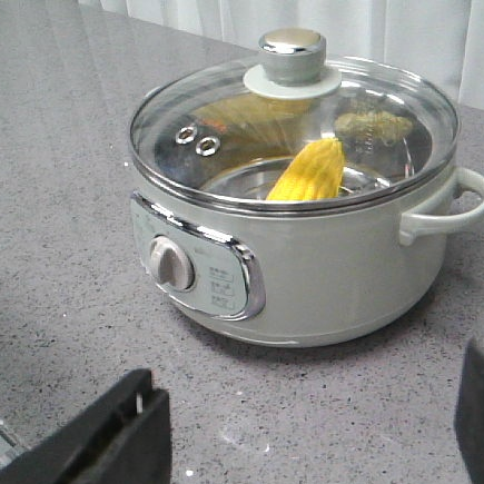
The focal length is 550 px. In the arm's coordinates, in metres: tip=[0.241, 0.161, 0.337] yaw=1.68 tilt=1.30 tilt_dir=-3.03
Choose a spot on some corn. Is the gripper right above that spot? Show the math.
Corn: at (310, 177)
Going straight down, the gripper lands: below the image
Offset right in the image: about 0.000 m
Offset up in the image: about 0.312 m
Image right, in the arm's axes = (cos(yaw), sin(yaw)) = (cos(1.68), sin(1.68)) = (-0.109, 0.994)
Image up, in the arm's axes = (-sin(yaw), cos(yaw)) = (-0.994, -0.109)
Move = offset right * image right + offset up * image up = 0.000 * (-0.109, 0.994) + 0.312 * (-0.994, -0.109) = (-0.310, -0.034) m
Goal = tip + move = (0.241, 0.161) + (-0.310, -0.034) = (-0.069, 0.127) m
Length of the move = sqrt((-0.310)^2 + (-0.034)^2) = 0.312 m
Lined up (within 0.02 m)? 0.312 >= 0.02, so no
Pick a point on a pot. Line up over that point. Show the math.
Pot: at (294, 273)
Going straight down, the gripper lands: below the image
Offset right in the image: about -0.012 m
Offset up in the image: about 0.193 m
Image right, in the arm's axes = (cos(yaw), sin(yaw)) = (cos(1.68), sin(1.68)) = (-0.109, 0.994)
Image up, in the arm's axes = (-sin(yaw), cos(yaw)) = (-0.994, -0.109)
Move = offset right * image right + offset up * image up = -0.012 * (-0.109, 0.994) + 0.193 * (-0.994, -0.109) = (-0.191, -0.033) m
Goal = tip + move = (0.241, 0.161) + (-0.191, -0.033) = (0.050, 0.128) m
Length of the move = sqrt((-0.191)^2 + (-0.033)^2) = 0.194 m
Lined up before moving (within 0.02 m)? 0.194 >= 0.02, so no
